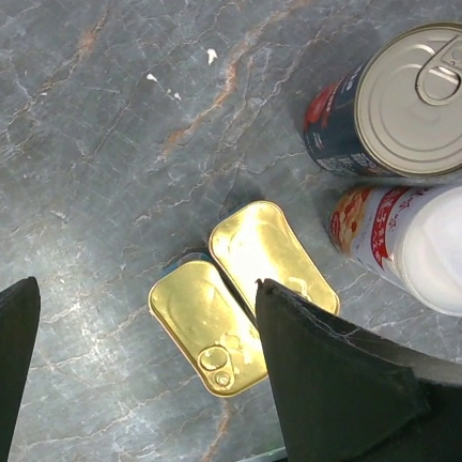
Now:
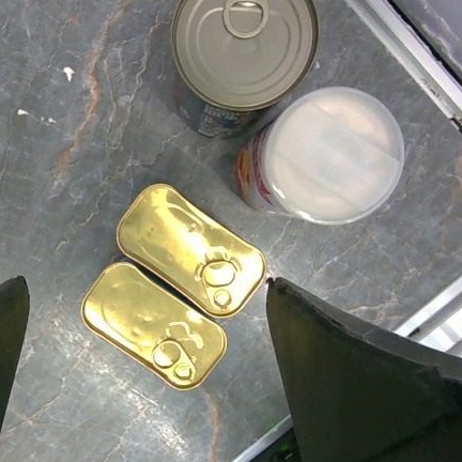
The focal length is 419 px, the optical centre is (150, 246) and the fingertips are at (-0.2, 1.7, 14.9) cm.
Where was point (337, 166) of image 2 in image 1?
out of view
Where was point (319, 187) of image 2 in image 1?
[443, 273]
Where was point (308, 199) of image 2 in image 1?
[427, 279]
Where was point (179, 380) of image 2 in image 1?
[216, 385]
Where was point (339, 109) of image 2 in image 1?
out of view
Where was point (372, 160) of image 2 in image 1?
out of view
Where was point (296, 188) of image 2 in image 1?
[422, 266]
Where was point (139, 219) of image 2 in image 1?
[237, 227]
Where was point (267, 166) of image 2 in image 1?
[401, 234]
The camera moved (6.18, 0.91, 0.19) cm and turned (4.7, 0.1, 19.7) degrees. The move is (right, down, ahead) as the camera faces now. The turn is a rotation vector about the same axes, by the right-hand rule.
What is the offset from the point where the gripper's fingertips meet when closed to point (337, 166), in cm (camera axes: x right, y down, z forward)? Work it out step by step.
Match in image 1: out of view, so can't triangulate
Depth ≈ 19.9 cm
Right of the camera = (x − centre x) × depth / focal length = (337 − 150) × 19.9 / 419 = 8.9 cm
Down from the camera = (y − centre y) × depth / focal length = (166 − 246) × 19.9 / 419 = -3.8 cm
Offset = (right, down, depth) − fingertips = (8.9, -3.8, 19.9) − (-0.2, 1.7, 14.9) = (9.1, -5.5, 5.0) cm
Between the fingers? no
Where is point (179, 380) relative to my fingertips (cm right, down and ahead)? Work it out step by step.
Match in image 1: (216, 385)
Lens distortion: small
With the camera's turn undone = (216, 385) rotated by (-4.7, -0.1, -19.7) degrees = (267, 392)
Shift in x = 267 − 179 = 88 px
Pixels from centre = 267 − 150 = 117 px
Depth = (focal length × move right − pixels from centre × move ahead) / shift = (419 × 6.18 − 117 × 0.19) / 88 = (2589.42 − 22.23) / 88 = 2567.19 / 88 = 29.2 cm
Right of the camera = (x − centre x) × depth / focal length = (179 − 150) × 29.2 / 419 = 2.0 cm
Down from the camera = (y − centre y) × depth / focal length = (380 − 246) × 29.2 / 419 = 9.3 cm
Offset = (right, down, depth) − fingertips = (2.0, 9.3, 29.2) − (-0.2, 1.7, 14.9) = (2.2, 7.6, 14.3) cm
Between the fingers? no
